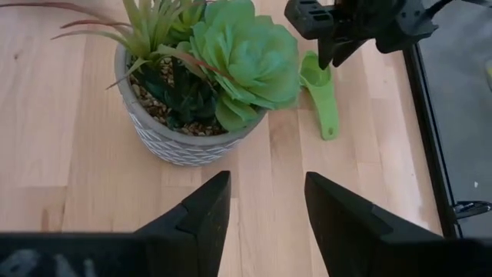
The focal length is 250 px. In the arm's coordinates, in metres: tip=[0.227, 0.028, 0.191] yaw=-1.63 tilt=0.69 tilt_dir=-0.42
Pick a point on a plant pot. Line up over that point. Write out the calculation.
Plant pot: pixel (187, 150)
Going straight down, the gripper lands at: (207, 199)
Error right in the image ≈ -0.031 m
Error up in the image ≈ 0.034 m
Image right, in the arm's axes = (cos(yaw), sin(yaw)) = (cos(-1.63), sin(-1.63)) = (-0.059, -0.998)
Image up, in the arm's axes = (-sin(yaw), cos(yaw)) = (0.998, -0.059)
Move = error right × image right + error up × image up = -0.031 × (-0.059, -0.998) + 0.034 × (0.998, -0.059) = (0.036, 0.029) m
New position = tip + move = (0.227, 0.028) + (0.036, 0.029) = (0.263, 0.057) m
Length of the move = √(0.036² + 0.029²) = 0.046 m
Lined up before the move (within 0.02 m)? 0.046 ≥ 0.02, so no
